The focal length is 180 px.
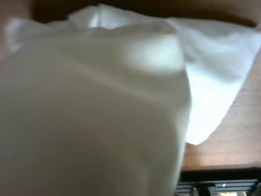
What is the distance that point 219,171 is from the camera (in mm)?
349

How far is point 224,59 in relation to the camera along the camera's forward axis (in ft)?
0.578

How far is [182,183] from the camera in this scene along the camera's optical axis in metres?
0.355

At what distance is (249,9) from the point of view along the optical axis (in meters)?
0.153

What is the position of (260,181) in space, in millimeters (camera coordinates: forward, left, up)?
(335, -262, -168)

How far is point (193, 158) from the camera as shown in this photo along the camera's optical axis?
0.320m

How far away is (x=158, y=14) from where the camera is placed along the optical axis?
0.530ft

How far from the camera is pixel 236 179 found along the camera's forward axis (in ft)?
1.115

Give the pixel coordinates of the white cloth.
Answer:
(103, 109)

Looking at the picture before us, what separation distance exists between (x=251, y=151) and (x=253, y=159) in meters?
0.029

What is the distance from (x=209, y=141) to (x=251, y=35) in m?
0.182

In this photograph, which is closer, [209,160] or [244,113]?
[244,113]

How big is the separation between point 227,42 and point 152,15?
0.078 meters

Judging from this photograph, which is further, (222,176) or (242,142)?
(222,176)

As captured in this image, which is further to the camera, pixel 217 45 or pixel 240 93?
pixel 240 93

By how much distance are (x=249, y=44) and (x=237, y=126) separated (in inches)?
5.51

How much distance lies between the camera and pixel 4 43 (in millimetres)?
190

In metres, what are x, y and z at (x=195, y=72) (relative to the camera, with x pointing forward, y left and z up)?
(0.182, -0.069, 0.027)
